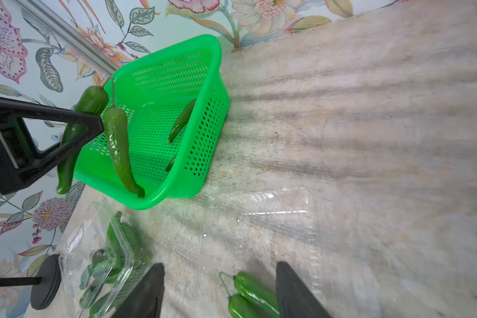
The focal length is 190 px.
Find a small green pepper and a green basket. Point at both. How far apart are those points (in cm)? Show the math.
Small green pepper: at (174, 133), depth: about 37.1 cm
Green basket: at (176, 75), depth: about 39.1 cm
Gap in the image plane: about 11.1 cm
Depth gap = 39.1 - 37.1 = 2.0 cm
Distance = sqrt(gap in the image plane^2 + depth gap^2) = sqrt(11.1^2 + 2.0^2) = 11.3 cm
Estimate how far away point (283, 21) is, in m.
0.324
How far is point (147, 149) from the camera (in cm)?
45.0
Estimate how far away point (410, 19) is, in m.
0.238
